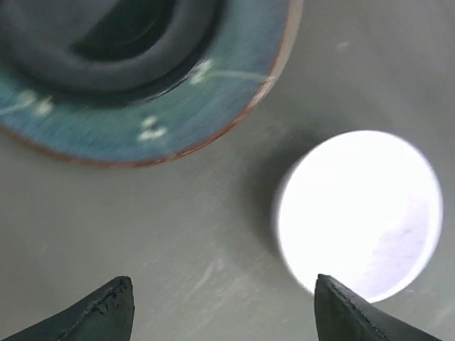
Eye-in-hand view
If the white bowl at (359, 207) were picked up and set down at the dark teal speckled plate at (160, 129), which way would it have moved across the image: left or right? left
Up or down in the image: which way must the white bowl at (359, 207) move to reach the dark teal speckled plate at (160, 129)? up
